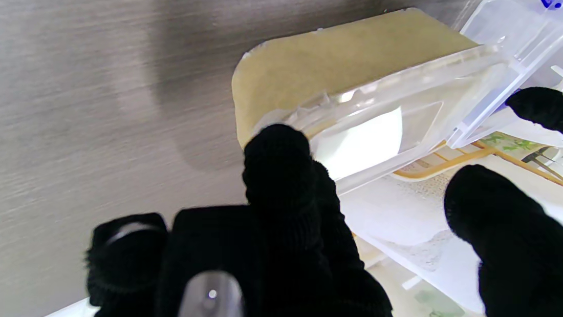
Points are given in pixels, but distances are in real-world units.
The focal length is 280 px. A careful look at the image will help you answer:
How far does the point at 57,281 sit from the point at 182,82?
0.219 meters

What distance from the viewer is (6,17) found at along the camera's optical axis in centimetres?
9.0

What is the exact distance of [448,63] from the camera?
0.152m

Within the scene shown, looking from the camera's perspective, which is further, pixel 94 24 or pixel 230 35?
pixel 230 35

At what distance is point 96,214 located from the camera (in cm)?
18.9

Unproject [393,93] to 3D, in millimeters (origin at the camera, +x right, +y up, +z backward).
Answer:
(57, 33, -146)

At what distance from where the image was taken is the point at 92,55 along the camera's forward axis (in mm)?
113

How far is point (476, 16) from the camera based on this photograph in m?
0.227

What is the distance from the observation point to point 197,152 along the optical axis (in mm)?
194

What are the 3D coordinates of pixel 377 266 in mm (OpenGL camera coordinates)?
(113, -127, -329)

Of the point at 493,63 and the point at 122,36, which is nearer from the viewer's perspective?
the point at 122,36

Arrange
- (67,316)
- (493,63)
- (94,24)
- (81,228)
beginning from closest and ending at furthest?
(94,24), (493,63), (81,228), (67,316)

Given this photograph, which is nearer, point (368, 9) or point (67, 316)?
point (368, 9)

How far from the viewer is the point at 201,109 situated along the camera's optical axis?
0.166 meters

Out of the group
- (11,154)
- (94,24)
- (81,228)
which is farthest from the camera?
(81,228)

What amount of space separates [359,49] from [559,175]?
1.787 feet

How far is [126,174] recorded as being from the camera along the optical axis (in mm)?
175

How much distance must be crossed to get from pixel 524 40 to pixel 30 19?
28.1cm

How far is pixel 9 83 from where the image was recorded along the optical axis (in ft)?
0.343

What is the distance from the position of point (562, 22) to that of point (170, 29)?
0.800 ft

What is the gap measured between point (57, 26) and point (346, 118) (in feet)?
0.409

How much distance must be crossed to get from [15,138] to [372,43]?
0.601 feet

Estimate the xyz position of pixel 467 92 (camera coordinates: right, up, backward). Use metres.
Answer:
(0.121, 0.043, -0.187)
